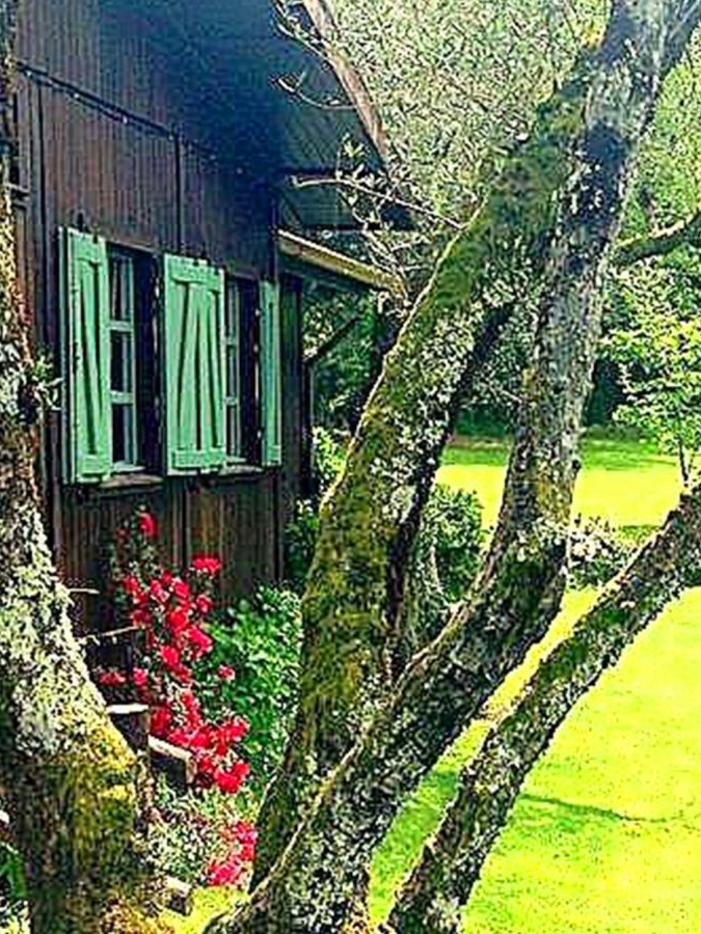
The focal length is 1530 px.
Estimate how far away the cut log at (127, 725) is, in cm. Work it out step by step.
Edges: (137, 702), (137, 752)
Real span ≈ 16.1 cm
Span in the image = 752 − 702 = 50 px
Distance = focal length × real span / span in the image = 1530 × 16.1 / 50 = 492.7 cm
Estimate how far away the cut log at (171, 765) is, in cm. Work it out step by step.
Edges: (147, 753), (195, 775)
Real span ≈ 21.5 cm
Span in the image = √((195 − 147)² + (775 − 753)²) = 53 px
Distance = focal length × real span / span in the image = 1530 × 21.5 / 53 = 620.7 cm
